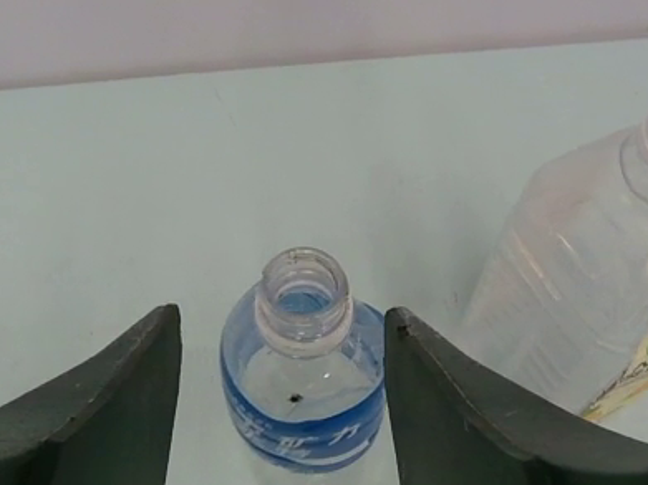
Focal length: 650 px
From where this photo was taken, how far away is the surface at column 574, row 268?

9.6 inches

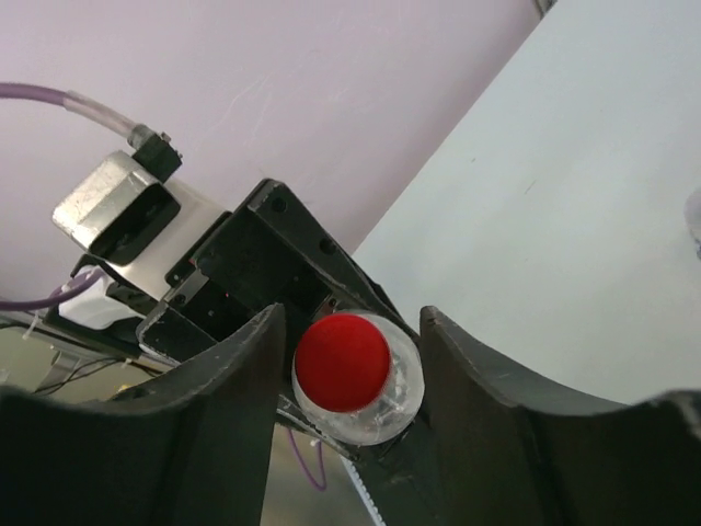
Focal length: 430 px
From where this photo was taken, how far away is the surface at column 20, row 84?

20.5 inches

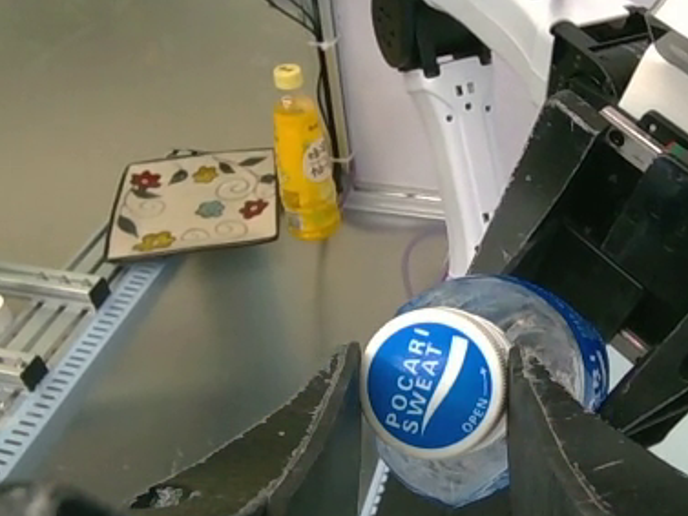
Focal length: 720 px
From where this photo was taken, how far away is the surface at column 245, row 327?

32.3 inches

